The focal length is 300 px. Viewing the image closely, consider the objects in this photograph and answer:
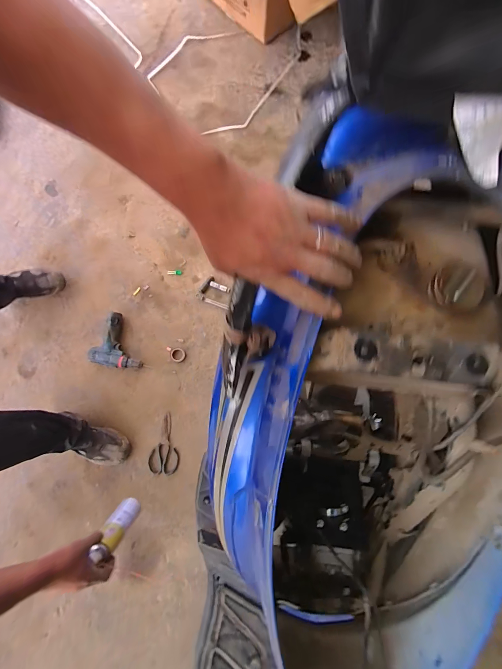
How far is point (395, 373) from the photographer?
334 millimetres

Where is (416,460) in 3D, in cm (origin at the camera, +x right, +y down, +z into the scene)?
(31.5, 23.9, 57.0)

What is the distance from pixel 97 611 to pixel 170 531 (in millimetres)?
347

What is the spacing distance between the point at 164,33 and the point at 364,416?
185.5 cm

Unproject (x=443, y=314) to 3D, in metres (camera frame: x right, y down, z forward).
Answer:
(0.237, -0.025, 0.370)

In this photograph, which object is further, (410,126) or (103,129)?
(410,126)

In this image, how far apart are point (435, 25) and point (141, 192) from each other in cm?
117.0

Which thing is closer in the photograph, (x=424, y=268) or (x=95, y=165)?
(x=424, y=268)

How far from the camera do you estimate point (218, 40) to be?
1.35 m

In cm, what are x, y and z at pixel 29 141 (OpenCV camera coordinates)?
(-91.7, -80.0, 124.6)

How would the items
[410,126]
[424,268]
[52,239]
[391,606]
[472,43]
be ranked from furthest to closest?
[52,239] > [391,606] > [424,268] > [410,126] > [472,43]

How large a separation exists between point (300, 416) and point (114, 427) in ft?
2.33

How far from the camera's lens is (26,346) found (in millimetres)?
1097

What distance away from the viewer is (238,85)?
1308mm

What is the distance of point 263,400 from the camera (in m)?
0.38

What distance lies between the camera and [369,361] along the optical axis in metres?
0.34

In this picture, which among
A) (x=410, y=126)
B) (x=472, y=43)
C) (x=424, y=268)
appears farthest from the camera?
(x=424, y=268)

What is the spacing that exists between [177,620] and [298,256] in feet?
4.01

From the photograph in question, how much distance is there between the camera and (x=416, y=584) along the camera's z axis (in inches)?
21.79

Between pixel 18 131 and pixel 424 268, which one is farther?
pixel 18 131

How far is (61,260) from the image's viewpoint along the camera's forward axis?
1.15 m

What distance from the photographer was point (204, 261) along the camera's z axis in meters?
1.15

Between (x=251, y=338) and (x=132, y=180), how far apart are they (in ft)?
3.77
